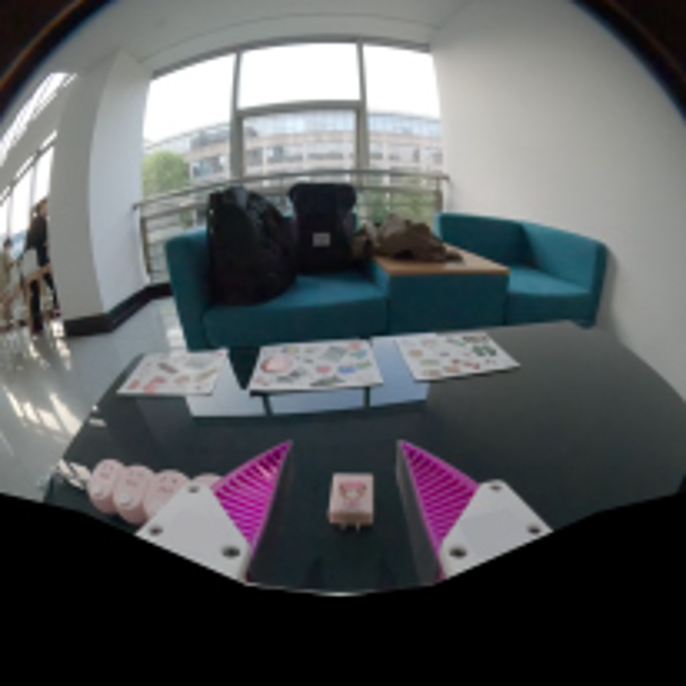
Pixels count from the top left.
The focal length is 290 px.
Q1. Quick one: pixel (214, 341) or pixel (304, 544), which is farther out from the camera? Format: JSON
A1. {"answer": "pixel (214, 341)"}

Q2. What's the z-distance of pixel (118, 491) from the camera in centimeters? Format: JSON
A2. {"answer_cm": 20.6}

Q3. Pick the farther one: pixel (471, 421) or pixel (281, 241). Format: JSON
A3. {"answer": "pixel (281, 241)"}

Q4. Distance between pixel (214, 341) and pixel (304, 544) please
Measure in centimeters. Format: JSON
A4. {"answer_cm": 80.7}

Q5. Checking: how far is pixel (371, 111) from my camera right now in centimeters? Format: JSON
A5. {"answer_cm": 225.5}

